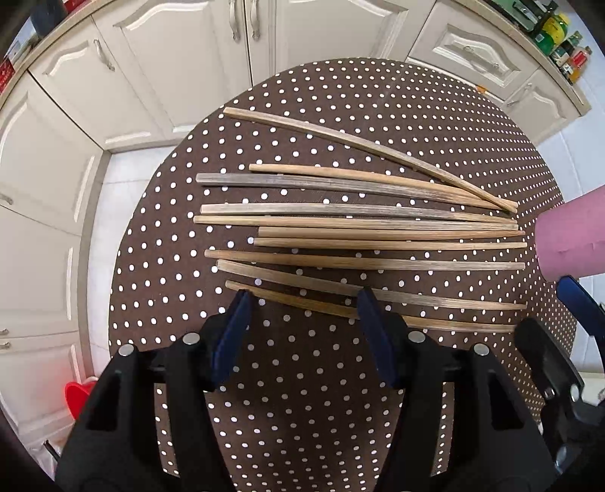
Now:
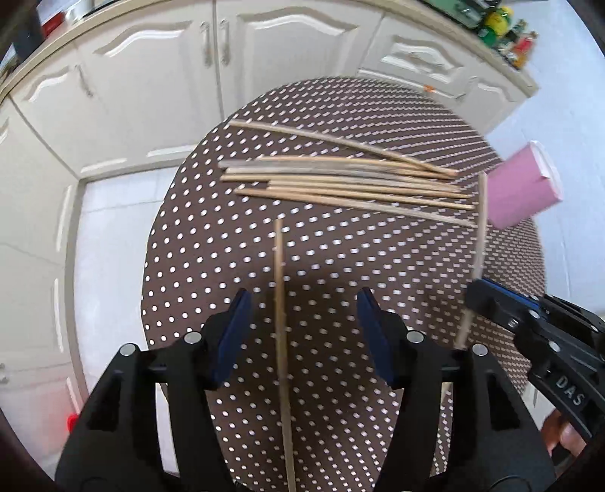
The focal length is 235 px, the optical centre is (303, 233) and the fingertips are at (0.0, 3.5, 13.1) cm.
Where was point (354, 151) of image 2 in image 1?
[393, 165]
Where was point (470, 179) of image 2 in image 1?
[530, 214]
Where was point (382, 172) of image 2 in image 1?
[429, 201]
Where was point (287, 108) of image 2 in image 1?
[309, 93]
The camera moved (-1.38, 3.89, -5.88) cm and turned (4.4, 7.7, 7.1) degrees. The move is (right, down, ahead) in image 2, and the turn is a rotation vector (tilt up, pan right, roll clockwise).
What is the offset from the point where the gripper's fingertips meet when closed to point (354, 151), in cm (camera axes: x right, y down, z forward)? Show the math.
Match in image 1: (393, 165)
Lens distortion: small
Without the rotation = (393, 165) rotated by (-4.4, -7.7, -7.1) degrees = (350, 178)
Shift in y = 178 − 151 = 27 px
Pixels from centre = 178 − 233 = -55 px
Depth = (focal length × move down − pixels from centre × move ahead) / shift = (235 × 3.89 − (-55) × (-5.88)) / 27 = (914.15 − 323.4) / 27 = 590.75 / 27 = 21.9 cm
Right of the camera ≈ 5.0 cm
Down from the camera ≈ -8.1 cm
Offset = (right, down, depth) − fingertips = (5.0, -8.1, 21.9) − (0.0, 3.5, 13.1) = (5.0, -11.6, 8.8) cm
Would the fingertips close on that exact spot? no
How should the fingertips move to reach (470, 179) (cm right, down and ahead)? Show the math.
Match in image 1: (530, 214)
Lens distortion: noticeable, but triangulation still works here
Without the rotation = (530, 214) rotated by (-4.4, -7.7, -7.1) degrees = (472, 210)
Shift in y = 210 − 179 = 31 px
Pixels from centre = 210 − 233 = -23 px
Depth = (focal length × move down − pixels from centre × move ahead) / shift = (235 × 3.89 − (-23) × (-5.88)) / 31 = (914.15 − 135.24) / 31 = 778.91 / 31 = 25.1 cm
Right of the camera ≈ 22.5 cm
Down from the camera ≈ -7.2 cm
Offset = (right, down, depth) − fingertips = (22.5, -7.2, 25.1) − (0.0, 3.5, 13.1) = (22.5, -10.7, 12.0) cm
Would the fingertips close on that exact spot? no
